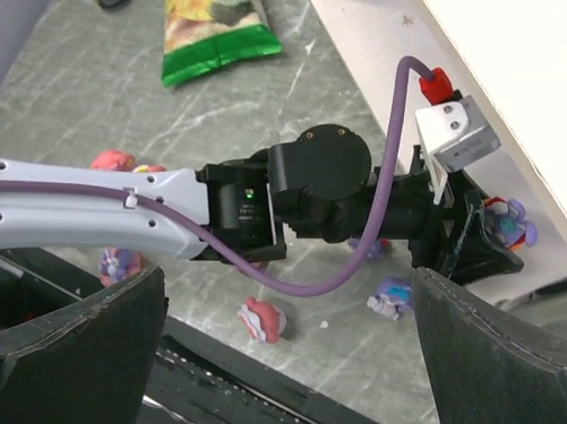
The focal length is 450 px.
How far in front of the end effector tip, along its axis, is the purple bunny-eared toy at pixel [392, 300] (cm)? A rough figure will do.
16 cm
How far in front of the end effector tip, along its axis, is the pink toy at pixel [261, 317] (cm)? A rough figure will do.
15 cm
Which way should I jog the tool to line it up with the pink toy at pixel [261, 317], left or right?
Left
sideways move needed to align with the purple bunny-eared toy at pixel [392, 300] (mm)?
Right: 98 mm
